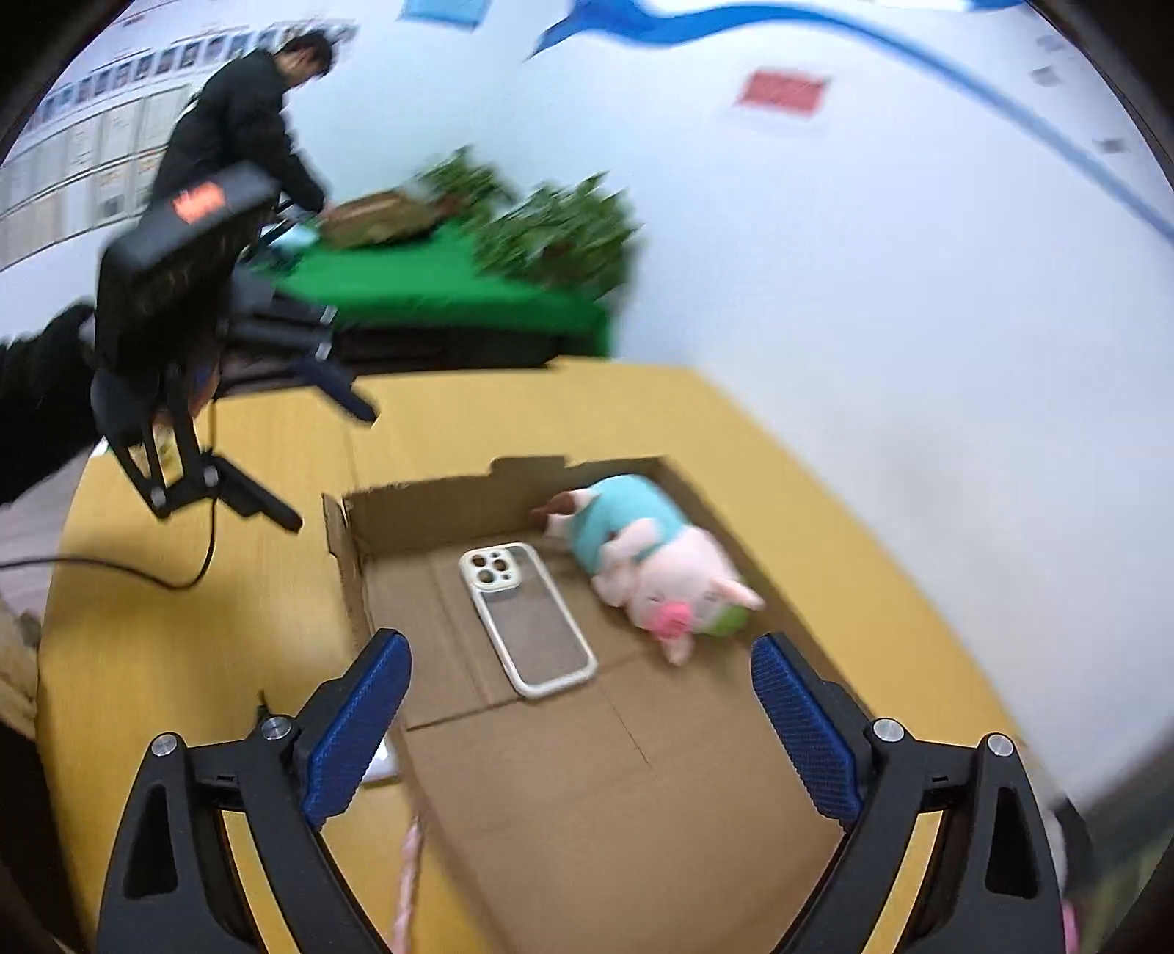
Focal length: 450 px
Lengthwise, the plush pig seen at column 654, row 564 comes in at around 171 mm.
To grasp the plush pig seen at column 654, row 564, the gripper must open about 100 mm.
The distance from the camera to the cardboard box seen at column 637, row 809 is 271 mm.
